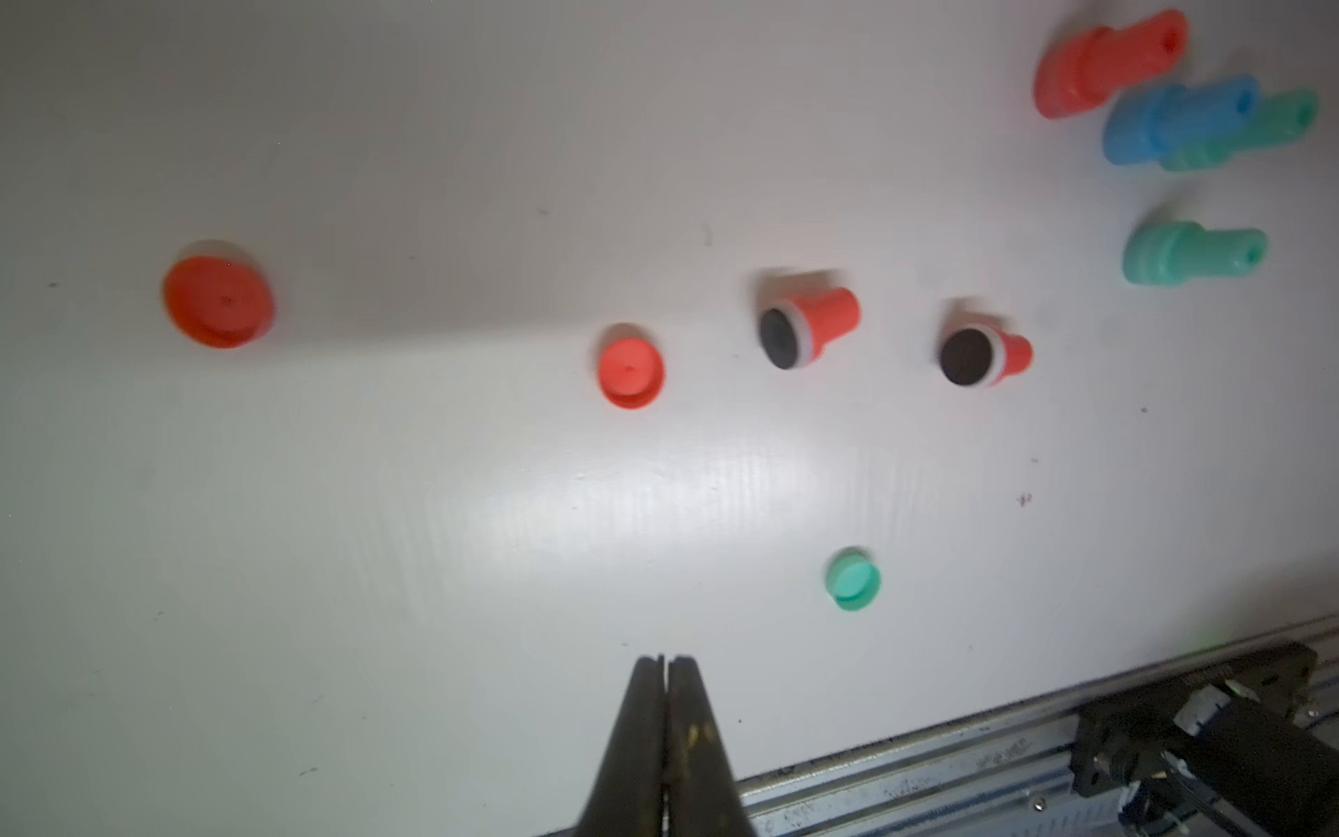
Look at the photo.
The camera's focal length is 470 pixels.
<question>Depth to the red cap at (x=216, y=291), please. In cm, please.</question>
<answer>14.9 centimetres.</answer>
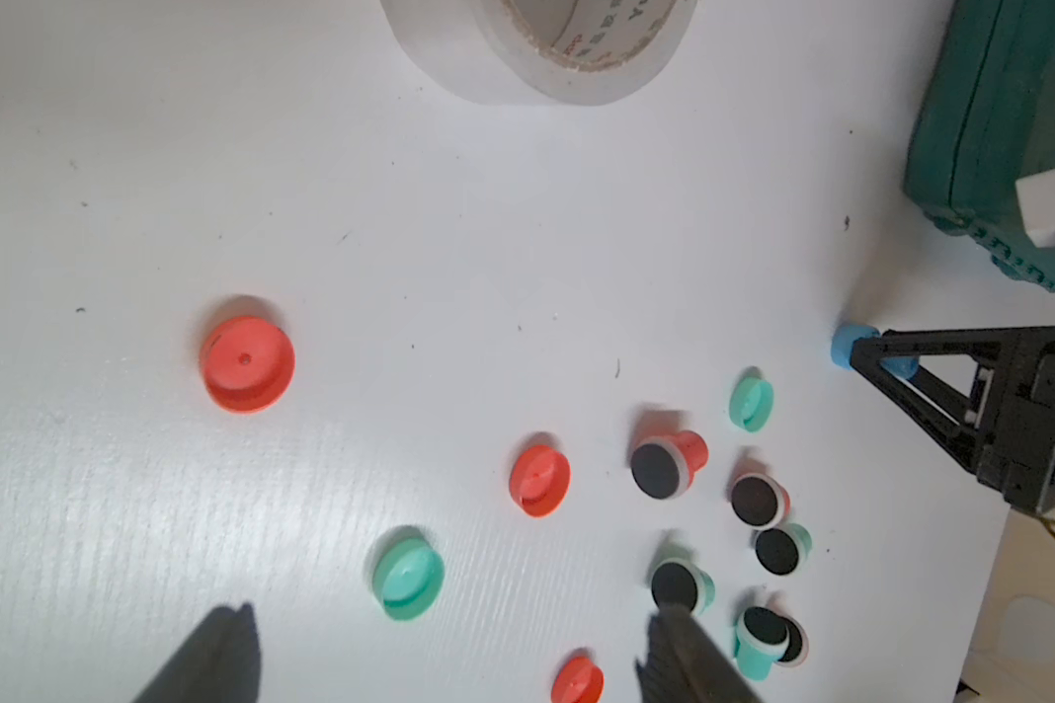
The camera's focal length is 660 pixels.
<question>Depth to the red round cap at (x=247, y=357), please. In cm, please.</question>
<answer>19.6 centimetres.</answer>
